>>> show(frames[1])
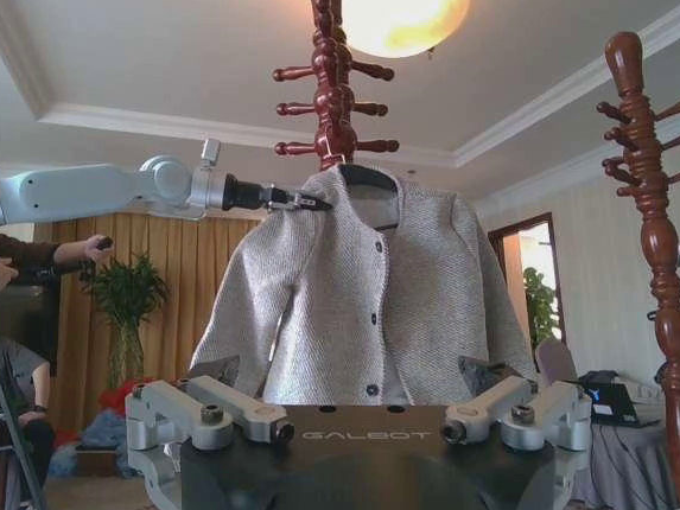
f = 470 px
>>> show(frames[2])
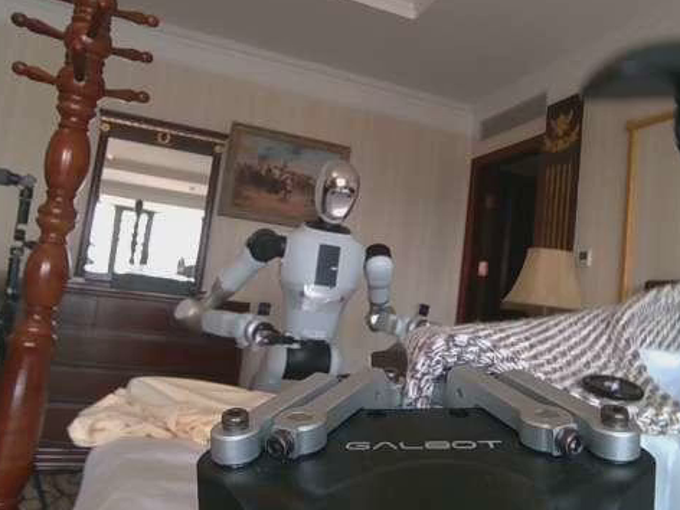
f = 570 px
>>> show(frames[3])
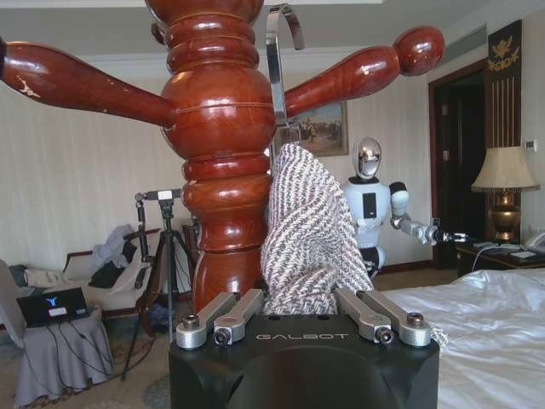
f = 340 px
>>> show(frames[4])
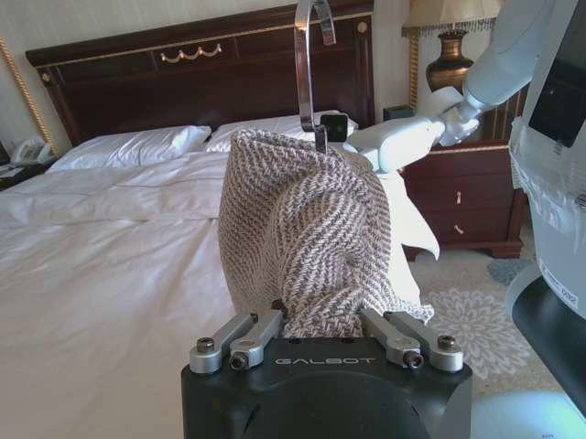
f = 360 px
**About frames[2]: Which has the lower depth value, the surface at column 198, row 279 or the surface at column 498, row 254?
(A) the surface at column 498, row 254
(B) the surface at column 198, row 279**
(B) the surface at column 198, row 279

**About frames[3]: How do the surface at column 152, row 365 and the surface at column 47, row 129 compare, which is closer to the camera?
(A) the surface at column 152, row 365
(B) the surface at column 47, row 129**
(A) the surface at column 152, row 365

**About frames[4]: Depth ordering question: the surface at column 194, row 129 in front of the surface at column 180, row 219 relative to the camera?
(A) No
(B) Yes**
(A) No

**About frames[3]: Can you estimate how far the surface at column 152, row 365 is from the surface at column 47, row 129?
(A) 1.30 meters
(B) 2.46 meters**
(B) 2.46 meters

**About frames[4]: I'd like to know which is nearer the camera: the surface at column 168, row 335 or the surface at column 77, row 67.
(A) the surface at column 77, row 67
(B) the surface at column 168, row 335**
(B) the surface at column 168, row 335

